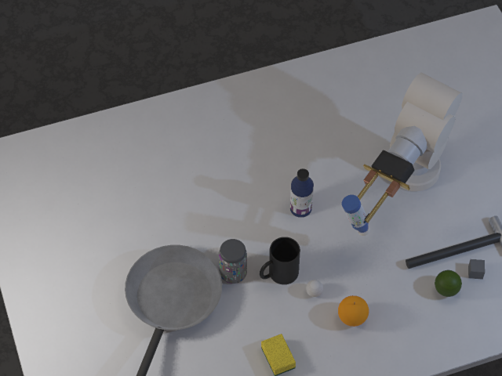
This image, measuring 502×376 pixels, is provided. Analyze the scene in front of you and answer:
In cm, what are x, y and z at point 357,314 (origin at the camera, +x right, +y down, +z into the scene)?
(25.6, 30.6, 306.3)

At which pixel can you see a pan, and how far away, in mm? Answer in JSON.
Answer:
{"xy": [172, 291], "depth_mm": 3164}

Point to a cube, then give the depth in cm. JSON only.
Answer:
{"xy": [476, 269], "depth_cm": 316.3}

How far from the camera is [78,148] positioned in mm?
3408

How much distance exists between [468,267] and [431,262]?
0.093 metres

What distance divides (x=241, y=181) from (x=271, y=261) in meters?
0.320

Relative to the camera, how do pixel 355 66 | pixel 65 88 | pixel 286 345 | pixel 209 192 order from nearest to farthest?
pixel 286 345 → pixel 209 192 → pixel 355 66 → pixel 65 88

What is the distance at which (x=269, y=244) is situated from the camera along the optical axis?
324.3cm

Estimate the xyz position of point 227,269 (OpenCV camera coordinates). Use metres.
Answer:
(-0.059, 0.202, 3.122)

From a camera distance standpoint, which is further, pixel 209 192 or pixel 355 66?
pixel 355 66

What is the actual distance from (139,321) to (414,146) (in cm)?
80.1

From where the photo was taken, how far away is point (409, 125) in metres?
3.127

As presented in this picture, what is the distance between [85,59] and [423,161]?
1.561 meters

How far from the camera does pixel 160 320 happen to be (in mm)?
3119

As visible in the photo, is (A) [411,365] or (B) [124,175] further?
(B) [124,175]

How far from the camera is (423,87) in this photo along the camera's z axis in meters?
3.121

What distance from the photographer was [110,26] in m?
4.437

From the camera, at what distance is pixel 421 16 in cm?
446.1

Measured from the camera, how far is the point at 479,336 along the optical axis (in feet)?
10.172
